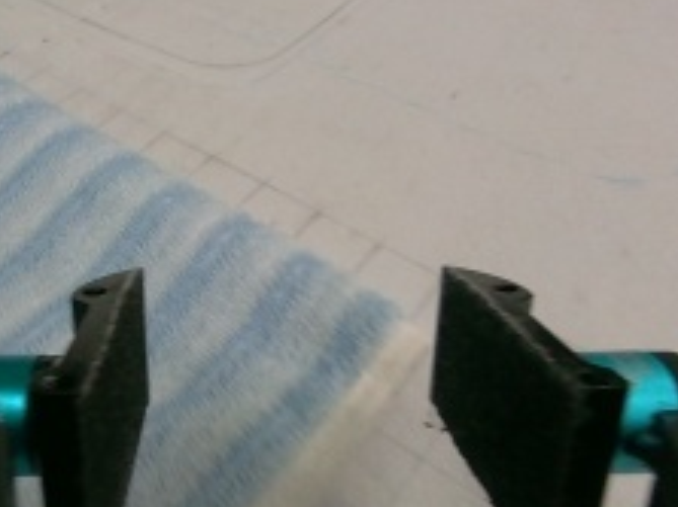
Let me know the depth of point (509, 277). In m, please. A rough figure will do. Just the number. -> 0.18
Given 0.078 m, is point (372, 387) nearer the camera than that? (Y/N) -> N
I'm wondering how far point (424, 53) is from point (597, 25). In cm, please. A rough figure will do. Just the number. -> 7
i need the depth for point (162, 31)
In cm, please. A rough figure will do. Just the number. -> 24
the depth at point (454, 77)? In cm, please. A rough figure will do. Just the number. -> 24
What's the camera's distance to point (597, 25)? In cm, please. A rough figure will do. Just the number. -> 27
